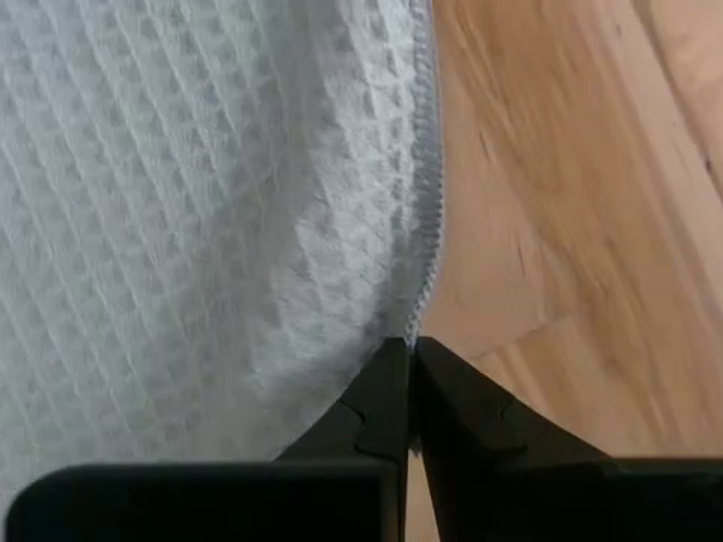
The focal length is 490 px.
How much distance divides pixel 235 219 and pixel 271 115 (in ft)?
0.09

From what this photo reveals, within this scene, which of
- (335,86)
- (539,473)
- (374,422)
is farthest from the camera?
(335,86)

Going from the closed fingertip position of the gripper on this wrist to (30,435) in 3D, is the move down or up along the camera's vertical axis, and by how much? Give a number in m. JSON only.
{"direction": "down", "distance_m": 0.022}

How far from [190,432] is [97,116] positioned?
0.263 ft

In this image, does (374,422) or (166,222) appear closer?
(374,422)

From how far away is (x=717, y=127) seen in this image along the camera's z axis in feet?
0.37

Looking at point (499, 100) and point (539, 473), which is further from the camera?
point (499, 100)

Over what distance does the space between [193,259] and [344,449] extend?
2.96 inches

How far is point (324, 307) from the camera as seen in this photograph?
11.5 cm

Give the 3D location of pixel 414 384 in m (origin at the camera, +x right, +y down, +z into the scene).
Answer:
(0.010, 0.021, 0.089)

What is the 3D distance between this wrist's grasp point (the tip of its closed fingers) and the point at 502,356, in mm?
24

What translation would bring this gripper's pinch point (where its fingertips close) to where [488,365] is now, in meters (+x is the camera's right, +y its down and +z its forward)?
(0.019, 0.004, 0.009)

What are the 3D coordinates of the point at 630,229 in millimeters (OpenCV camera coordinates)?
(64, -10, 116)

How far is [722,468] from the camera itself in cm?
3.5

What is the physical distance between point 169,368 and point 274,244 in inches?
1.59

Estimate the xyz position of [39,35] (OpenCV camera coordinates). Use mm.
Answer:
(-78, -57, 118)

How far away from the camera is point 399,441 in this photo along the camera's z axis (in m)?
0.06

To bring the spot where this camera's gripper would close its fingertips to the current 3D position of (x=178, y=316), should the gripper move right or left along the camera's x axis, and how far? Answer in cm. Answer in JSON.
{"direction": "left", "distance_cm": 5.6}

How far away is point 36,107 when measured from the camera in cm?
11.9

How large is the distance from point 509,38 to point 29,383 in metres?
0.14

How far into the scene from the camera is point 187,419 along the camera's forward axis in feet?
0.40

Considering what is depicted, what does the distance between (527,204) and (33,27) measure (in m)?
0.13

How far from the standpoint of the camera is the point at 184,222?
0.12 m

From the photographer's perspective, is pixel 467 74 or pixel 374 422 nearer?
pixel 374 422

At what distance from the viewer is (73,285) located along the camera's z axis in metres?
0.12

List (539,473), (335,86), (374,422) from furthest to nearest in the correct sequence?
1. (335,86)
2. (374,422)
3. (539,473)

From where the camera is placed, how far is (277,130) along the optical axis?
4.63 inches
